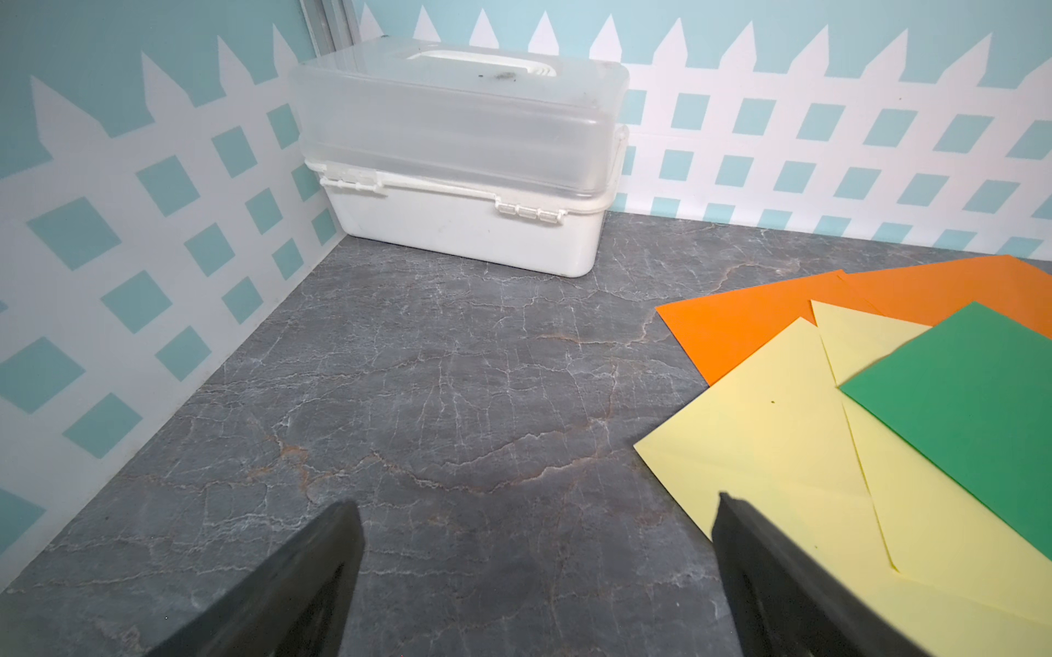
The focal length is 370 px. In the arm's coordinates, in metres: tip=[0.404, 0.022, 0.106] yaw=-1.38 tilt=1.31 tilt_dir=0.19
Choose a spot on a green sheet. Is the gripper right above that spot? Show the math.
Green sheet: at (959, 391)
Where the gripper would land: (530, 620)
Offset right in the image ≈ 0.290 m
Offset up in the image ≈ 0.115 m
Image right, in the arm's axes = (cos(yaw), sin(yaw)) = (cos(-1.38), sin(-1.38)) = (0.190, -0.982)
Image up, in the arm's axes = (-sin(yaw), cos(yaw)) = (0.982, 0.190)
Move = offset right × image right + offset up × image up = 0.290 × (0.190, -0.982) + 0.115 × (0.982, 0.190) = (0.168, -0.263) m
Goal = tip + move = (0.404, 0.022) + (0.168, -0.263) = (0.572, -0.241) m
Distance to move = √(0.168² + (-0.263)²) = 0.312 m
Lined up (within 0.02 m)? 0.312 ≥ 0.02, so no
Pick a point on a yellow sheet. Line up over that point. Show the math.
Yellow sheet: at (758, 441)
Where the gripper would land: (530, 620)
Offset right in the image ≈ 0.138 m
Offset up in the image ≈ 0.080 m
Image right, in the arm's axes = (cos(yaw), sin(yaw)) = (cos(-1.38), sin(-1.38)) = (0.190, -0.982)
Image up, in the arm's axes = (-sin(yaw), cos(yaw)) = (0.982, 0.190)
Move = offset right × image right + offset up × image up = 0.138 × (0.190, -0.982) + 0.080 × (0.982, 0.190) = (0.105, -0.120) m
Goal = tip + move = (0.404, 0.022) + (0.105, -0.120) = (0.509, -0.098) m
Distance to move = √(0.105² + (-0.120)²) = 0.159 m
Lined up to begin with (within 0.02 m)? 0.159 ≥ 0.02, so no
